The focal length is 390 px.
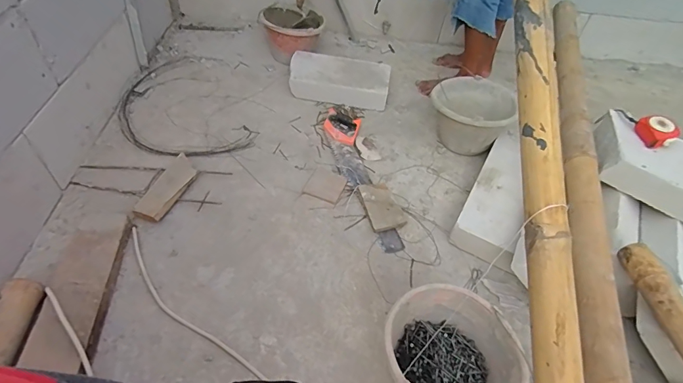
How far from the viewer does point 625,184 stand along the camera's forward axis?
88.7cm

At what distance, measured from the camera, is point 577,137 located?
3.184ft

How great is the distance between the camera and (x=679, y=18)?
5.062 feet

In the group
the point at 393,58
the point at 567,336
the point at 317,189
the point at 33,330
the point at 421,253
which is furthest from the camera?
the point at 393,58

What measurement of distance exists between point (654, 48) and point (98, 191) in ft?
7.044

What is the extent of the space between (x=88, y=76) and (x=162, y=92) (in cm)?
25.2

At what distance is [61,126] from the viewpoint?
3.151 feet

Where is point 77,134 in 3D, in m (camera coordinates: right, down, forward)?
(-0.692, -0.151, 1.025)

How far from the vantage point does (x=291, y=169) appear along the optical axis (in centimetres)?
112.6

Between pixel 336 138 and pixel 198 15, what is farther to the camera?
pixel 198 15

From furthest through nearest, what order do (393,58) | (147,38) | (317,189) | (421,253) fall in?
(393,58) > (147,38) > (317,189) > (421,253)

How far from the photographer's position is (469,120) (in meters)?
1.101

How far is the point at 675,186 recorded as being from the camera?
0.847 meters

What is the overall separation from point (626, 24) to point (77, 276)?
2052mm

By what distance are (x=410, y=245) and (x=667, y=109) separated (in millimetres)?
1250

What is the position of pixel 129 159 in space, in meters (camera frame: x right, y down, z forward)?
(-0.583, -0.088, 1.074)

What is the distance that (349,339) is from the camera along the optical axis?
818mm

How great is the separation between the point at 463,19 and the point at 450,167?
1.578ft

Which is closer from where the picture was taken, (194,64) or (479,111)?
(479,111)

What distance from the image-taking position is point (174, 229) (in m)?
0.950

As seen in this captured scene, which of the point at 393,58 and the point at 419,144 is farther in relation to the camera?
the point at 393,58

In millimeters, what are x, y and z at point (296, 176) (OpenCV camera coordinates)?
(-128, -44, 1110)

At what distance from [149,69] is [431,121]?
3.211 feet
